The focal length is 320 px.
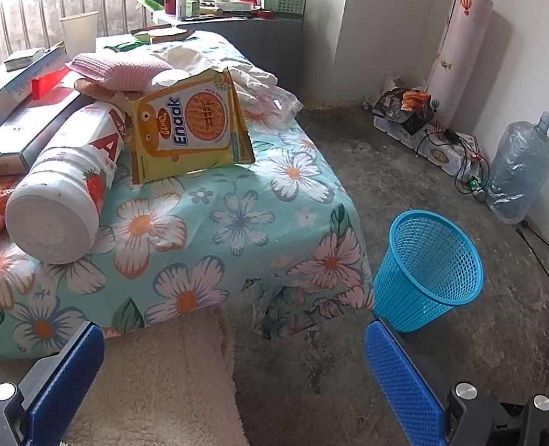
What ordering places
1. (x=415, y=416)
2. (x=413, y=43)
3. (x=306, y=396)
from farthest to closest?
(x=413, y=43)
(x=306, y=396)
(x=415, y=416)

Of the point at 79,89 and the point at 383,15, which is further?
the point at 383,15

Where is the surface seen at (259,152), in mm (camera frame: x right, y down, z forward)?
(-13, -66, 299)

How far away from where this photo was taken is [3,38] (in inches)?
54.51

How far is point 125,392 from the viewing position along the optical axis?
191 millimetres

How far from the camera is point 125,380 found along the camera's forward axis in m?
0.20

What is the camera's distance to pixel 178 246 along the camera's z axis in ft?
0.72

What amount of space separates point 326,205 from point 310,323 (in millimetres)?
196

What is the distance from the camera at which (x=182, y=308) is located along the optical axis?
0.23 metres

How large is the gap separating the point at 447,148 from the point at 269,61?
858 mm

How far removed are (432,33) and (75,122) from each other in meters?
1.80

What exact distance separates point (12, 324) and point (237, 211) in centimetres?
19.7

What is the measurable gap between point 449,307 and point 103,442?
0.65 m

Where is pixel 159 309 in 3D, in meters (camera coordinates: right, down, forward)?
(-0.083, 0.064, 0.218)

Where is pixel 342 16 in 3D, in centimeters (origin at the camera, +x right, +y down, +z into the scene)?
(32.0, -88.2, 116.1)

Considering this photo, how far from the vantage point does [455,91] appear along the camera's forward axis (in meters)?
1.25

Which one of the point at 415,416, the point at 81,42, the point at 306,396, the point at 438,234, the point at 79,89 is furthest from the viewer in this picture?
the point at 438,234

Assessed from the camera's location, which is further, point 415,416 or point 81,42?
point 81,42

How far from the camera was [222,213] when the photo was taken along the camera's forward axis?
239 millimetres

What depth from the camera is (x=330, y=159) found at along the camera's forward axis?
1188mm

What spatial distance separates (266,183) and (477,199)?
50.71 inches

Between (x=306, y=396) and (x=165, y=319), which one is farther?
(x=306, y=396)

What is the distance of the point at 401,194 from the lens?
43.99 inches
